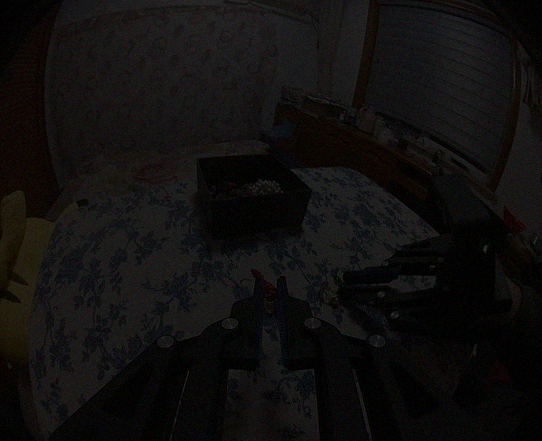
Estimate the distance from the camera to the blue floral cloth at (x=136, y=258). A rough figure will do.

20 cm

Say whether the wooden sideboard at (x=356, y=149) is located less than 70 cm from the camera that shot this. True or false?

false

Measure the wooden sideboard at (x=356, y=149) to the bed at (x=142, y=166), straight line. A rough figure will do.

147 cm

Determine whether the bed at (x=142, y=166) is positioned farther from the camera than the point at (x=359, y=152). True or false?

false

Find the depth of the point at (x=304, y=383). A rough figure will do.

13 cm

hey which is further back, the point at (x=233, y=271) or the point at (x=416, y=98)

the point at (x=416, y=98)

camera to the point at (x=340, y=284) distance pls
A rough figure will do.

21 cm

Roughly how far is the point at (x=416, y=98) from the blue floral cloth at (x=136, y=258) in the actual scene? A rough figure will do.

204 cm

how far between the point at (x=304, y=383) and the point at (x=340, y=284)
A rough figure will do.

11 cm

